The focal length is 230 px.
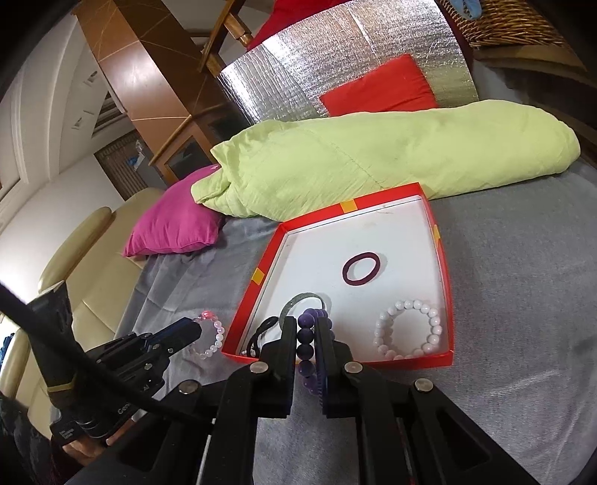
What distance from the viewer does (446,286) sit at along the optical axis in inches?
7.15

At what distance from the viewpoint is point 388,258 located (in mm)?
269

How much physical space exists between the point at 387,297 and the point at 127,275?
2.733 ft

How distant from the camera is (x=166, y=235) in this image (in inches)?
23.72

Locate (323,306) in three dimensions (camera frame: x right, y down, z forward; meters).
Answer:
(0.025, 0.051, 0.270)

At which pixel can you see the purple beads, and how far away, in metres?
[304, 334], 0.120 metres

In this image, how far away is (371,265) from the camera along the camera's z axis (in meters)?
0.276

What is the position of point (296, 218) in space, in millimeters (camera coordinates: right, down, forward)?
(-11, -82, 421)

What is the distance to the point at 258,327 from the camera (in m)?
0.312

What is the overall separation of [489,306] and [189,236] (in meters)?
0.656

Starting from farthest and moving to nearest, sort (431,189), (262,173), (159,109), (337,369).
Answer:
(159,109)
(262,173)
(431,189)
(337,369)

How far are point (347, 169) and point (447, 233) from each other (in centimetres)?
19.6

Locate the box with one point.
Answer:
(446,299)

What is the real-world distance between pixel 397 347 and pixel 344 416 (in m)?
0.140

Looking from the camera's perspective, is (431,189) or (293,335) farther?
(431,189)

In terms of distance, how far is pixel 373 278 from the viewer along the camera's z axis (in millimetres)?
261

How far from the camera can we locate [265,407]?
0.067 metres

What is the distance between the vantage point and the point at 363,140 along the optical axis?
333mm

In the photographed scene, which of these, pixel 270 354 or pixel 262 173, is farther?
pixel 262 173
